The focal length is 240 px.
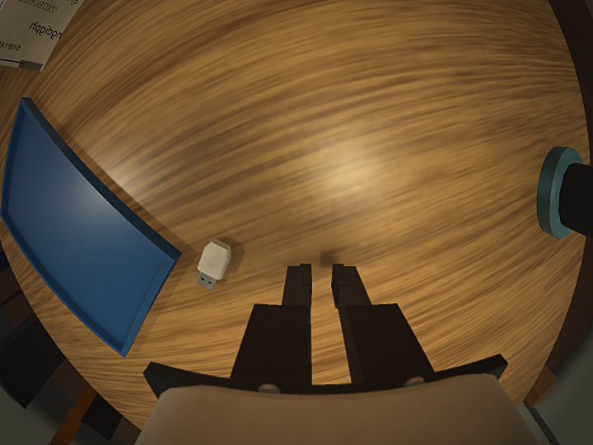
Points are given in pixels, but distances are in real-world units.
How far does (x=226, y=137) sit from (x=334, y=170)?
6.5 cm

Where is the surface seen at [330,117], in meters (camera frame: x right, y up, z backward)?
(0.019, 0.059, -0.126)

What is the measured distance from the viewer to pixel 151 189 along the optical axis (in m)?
0.136

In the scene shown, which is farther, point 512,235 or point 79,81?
point 512,235

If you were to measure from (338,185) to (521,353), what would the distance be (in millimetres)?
383

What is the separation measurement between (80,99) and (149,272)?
147 millimetres

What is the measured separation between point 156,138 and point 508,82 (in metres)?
0.260

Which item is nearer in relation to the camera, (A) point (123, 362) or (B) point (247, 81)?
(B) point (247, 81)

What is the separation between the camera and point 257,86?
12.0 centimetres

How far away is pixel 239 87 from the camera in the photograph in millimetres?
120

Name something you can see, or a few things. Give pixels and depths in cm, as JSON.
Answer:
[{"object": "plug", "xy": [213, 263], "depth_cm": 14.0}, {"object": "tray", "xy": [81, 233], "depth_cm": 14.1}]

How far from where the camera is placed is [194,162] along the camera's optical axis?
132mm

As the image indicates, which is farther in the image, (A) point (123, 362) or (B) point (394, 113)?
(A) point (123, 362)

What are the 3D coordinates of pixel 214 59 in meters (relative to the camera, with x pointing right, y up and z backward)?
(-0.048, 0.096, -0.114)

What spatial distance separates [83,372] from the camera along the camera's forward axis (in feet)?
0.678

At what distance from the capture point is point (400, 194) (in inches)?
5.48

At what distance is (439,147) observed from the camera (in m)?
0.131

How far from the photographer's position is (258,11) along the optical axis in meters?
0.105
